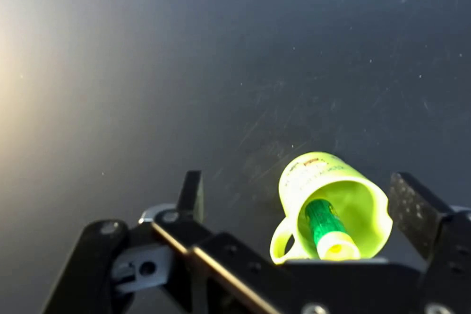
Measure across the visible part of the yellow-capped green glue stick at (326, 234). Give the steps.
Actual size ≈ 3.1 cm
Edge pixels: (314, 242), (343, 224)
Size in the image = √((343 - 314)² + (242 - 224)²) = 34 px
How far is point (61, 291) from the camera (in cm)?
8.3
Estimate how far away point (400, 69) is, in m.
0.366
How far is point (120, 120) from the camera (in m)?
0.373
